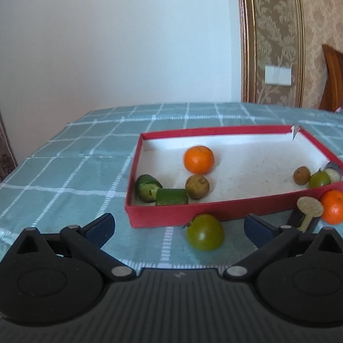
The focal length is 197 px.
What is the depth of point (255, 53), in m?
0.729
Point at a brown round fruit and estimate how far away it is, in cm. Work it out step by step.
Position in the image: (197, 187)
Edges: (193, 175), (201, 198)
Size in the image = √((201 - 193)² + (198 - 175)²) = 24 px
True size ≈ 2.9 cm
Distance from the camera = focal length · true size / size in the image = 197 · 2.9 / 24 = 23.8 cm
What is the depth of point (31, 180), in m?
0.290
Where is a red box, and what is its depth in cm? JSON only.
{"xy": [174, 215], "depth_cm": 18.9}
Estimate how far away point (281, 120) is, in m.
0.486
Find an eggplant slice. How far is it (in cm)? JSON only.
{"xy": [307, 214], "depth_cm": 16.0}
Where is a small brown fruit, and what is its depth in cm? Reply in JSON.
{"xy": [302, 174], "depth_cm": 23.7}
